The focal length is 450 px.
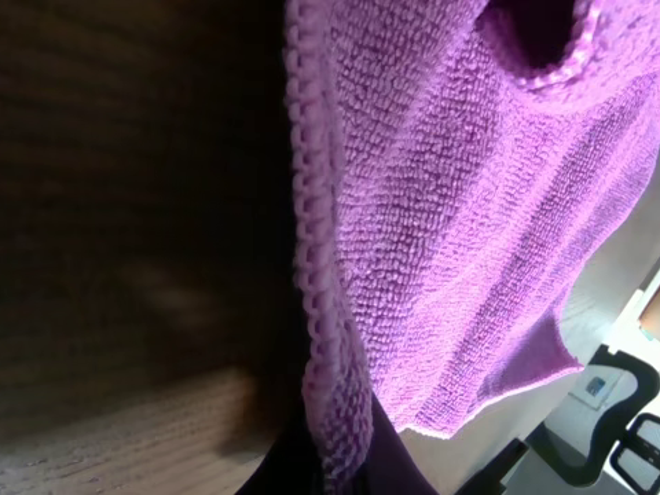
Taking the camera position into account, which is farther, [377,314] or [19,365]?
[377,314]

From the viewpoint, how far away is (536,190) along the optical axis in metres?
0.149

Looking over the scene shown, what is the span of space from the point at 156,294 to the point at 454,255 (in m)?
0.079

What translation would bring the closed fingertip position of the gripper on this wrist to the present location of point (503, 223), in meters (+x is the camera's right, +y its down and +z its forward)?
(0.054, -0.041, 0.044)

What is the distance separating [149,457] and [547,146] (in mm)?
134

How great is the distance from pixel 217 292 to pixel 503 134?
80 mm

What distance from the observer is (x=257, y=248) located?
7.8cm

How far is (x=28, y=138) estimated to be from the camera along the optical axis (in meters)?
0.047

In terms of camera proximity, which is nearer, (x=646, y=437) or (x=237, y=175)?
(x=237, y=175)

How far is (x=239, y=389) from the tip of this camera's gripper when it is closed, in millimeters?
20

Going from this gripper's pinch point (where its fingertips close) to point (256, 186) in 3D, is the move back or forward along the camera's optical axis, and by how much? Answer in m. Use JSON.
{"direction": "back", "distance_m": 0.023}

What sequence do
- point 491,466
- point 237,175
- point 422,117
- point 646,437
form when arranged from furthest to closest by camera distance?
point 646,437, point 491,466, point 422,117, point 237,175

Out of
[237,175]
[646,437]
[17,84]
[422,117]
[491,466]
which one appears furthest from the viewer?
[646,437]

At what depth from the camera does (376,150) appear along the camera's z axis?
8.3 centimetres

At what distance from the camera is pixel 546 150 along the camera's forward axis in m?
0.137

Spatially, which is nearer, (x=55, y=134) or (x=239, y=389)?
(x=55, y=134)

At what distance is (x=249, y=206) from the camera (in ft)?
0.239

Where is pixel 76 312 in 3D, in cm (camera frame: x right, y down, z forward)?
(-3.5, 0.9, 6.1)

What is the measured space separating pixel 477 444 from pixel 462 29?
38.8cm

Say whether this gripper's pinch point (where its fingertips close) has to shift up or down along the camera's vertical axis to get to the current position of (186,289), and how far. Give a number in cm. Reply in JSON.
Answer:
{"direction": "up", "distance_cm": 2.7}

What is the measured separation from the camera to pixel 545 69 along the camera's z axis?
98 millimetres

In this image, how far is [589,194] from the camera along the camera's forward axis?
174 millimetres

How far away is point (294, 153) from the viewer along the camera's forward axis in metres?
0.066

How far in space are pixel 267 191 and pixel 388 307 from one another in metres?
0.050

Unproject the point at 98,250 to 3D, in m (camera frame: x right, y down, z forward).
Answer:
(-0.030, 0.000, 0.059)

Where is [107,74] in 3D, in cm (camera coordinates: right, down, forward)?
(-2.5, -1.9, 5.0)

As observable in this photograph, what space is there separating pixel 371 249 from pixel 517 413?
0.453m
